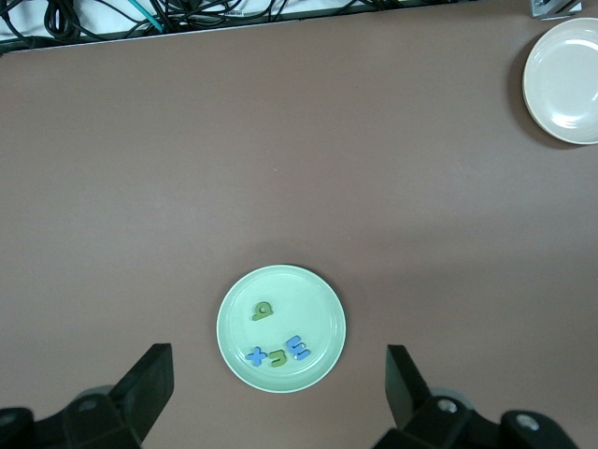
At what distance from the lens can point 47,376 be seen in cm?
58.0

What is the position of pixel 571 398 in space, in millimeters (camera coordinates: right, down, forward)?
(448, 283, 598)

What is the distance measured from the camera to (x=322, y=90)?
1.933 feet

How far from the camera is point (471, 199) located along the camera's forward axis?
594mm

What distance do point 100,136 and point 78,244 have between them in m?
0.179

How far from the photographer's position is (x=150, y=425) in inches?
5.16

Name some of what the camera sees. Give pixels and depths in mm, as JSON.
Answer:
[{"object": "cream plate", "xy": [563, 79], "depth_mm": 590}, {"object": "green plate", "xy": [308, 299], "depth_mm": 583}]

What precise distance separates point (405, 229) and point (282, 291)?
0.735 ft

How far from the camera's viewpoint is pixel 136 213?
0.583m

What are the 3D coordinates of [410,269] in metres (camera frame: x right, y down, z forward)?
(0.178, 0.068, 0.591)

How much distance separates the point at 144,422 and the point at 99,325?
21.28 inches

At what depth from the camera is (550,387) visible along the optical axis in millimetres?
597

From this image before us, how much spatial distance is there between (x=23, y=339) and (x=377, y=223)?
23.70 inches

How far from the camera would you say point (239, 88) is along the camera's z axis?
0.586m

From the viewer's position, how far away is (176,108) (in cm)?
58.4
